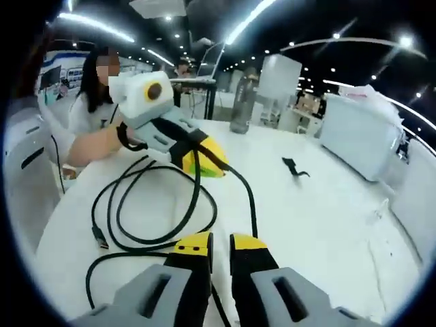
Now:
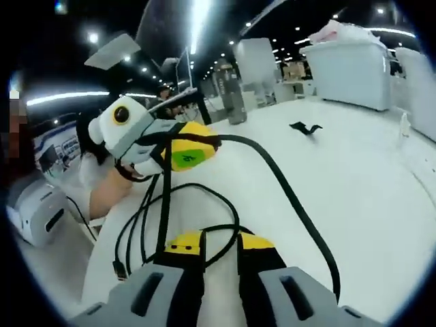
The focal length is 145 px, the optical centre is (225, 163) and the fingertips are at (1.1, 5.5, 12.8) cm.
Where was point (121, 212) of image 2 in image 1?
[100, 170]
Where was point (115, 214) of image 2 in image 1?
[93, 170]
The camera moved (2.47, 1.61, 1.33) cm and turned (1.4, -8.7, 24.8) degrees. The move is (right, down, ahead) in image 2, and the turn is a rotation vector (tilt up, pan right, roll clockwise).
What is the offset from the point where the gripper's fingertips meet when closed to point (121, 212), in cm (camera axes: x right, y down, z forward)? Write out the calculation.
Match in image 1: (100, 170)
Lens distortion: too large to triangulate
Depth ≈ 22.4 cm
Right of the camera ≈ -21.0 cm
Down from the camera ≈ 9.8 cm
Offset = (right, down, depth) - fingertips = (-21.0, 9.8, 22.4) - (1.1, 5.5, 12.8) = (-22.1, 4.3, 9.6) cm
Would closing now pinch that exact spot? no
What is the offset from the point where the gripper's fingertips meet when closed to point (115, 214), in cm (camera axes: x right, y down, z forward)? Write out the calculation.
Match in image 1: (93, 170)
Lens distortion: too large to triangulate
Depth ≈ 22.1 cm
Right of the camera ≈ -22.8 cm
Down from the camera ≈ 10.6 cm
Offset = (right, down, depth) - fingertips = (-22.8, 10.6, 22.1) - (1.1, 5.5, 12.8) = (-23.9, 5.1, 9.3) cm
Would closing now pinch that exact spot? no
